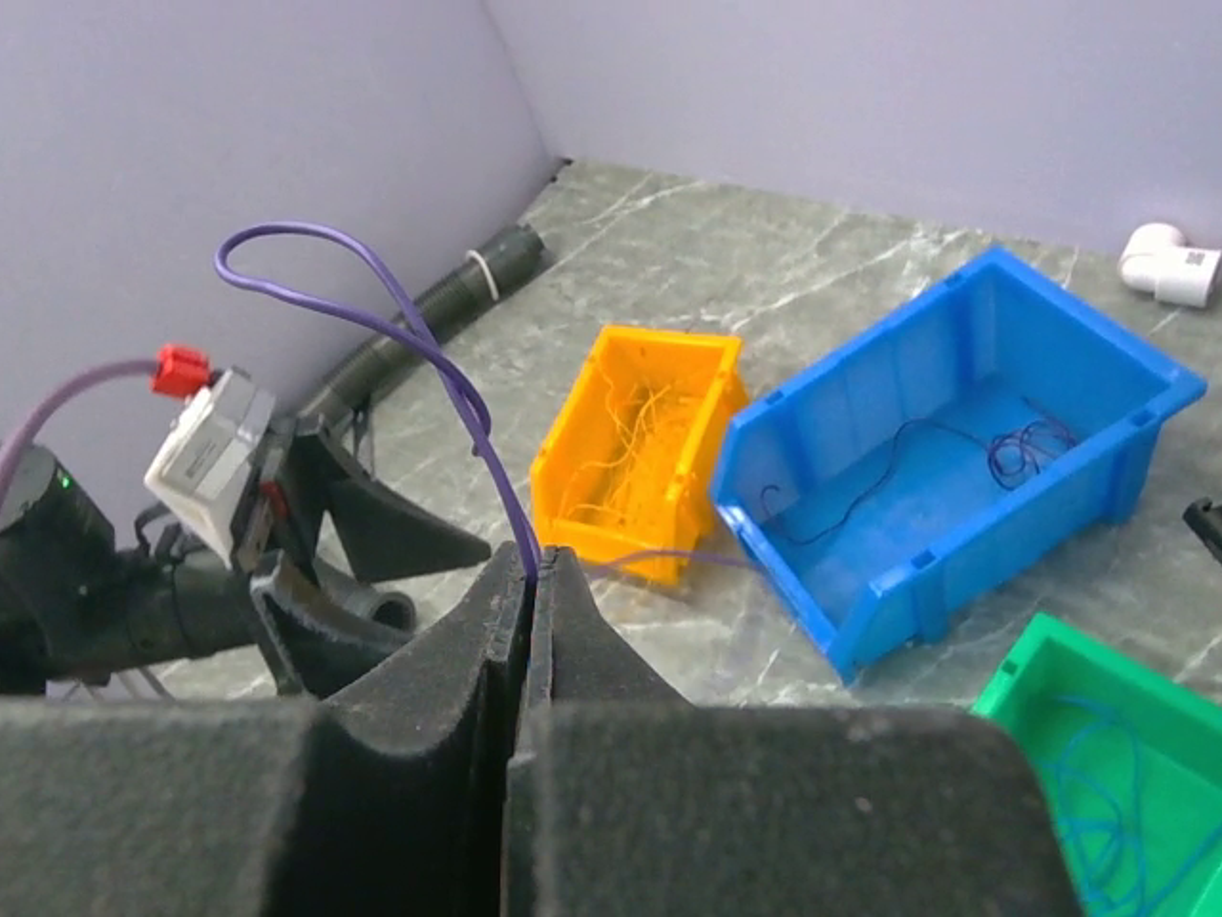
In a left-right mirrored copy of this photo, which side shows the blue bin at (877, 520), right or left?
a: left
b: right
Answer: a
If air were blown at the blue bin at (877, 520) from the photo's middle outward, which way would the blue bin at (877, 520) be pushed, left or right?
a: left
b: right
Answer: b
